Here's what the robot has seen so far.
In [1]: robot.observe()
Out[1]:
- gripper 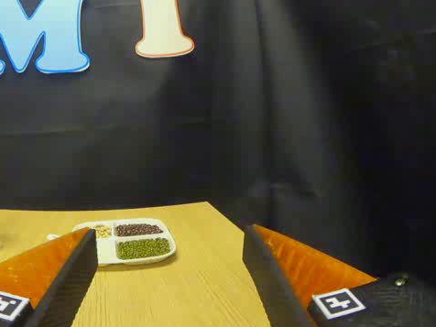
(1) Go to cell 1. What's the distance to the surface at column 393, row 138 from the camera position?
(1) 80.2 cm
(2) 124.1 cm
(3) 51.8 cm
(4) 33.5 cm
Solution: (3)
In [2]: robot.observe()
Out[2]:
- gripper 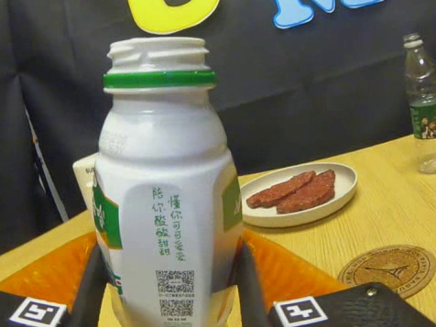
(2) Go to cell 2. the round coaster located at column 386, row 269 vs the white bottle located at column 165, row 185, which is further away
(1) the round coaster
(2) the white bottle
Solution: (1)
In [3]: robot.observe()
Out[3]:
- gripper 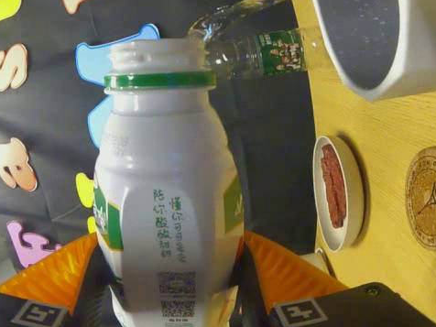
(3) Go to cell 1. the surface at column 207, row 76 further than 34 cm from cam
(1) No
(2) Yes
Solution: (2)
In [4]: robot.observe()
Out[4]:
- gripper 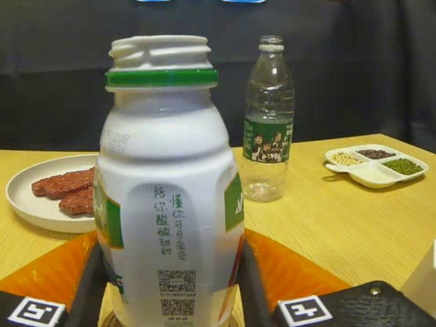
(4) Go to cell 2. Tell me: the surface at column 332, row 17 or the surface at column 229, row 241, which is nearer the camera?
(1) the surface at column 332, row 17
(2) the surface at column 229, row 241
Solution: (2)
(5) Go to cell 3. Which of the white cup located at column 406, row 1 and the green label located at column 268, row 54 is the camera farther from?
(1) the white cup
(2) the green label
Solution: (2)
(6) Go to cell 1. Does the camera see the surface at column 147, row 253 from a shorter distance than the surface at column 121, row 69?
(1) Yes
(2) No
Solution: (1)
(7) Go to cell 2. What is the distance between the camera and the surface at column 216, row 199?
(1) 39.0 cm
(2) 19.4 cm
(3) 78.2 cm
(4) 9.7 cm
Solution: (4)
